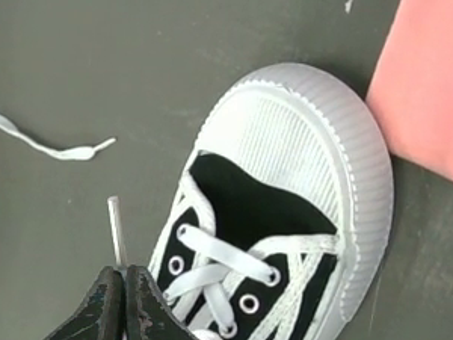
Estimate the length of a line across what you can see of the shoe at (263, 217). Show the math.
Real size ≈ 9.5 cm
Endpoints: (181, 178), (374, 270)
Size in pixels = √((374 − 181)² + (270 − 178)²) = 214 px
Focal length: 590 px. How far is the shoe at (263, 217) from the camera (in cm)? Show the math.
Depth = focal length × real size ÷ size in pixels = 590 × 9.5 ÷ 214 = 26.2 cm
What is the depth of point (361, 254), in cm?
24.8
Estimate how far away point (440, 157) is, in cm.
23.7
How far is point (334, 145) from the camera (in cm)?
23.9
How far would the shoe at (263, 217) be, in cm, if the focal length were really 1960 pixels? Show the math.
Depth = focal length × real size ÷ size in pixels = 1960 × 9.5 ÷ 214 = 87.0 cm
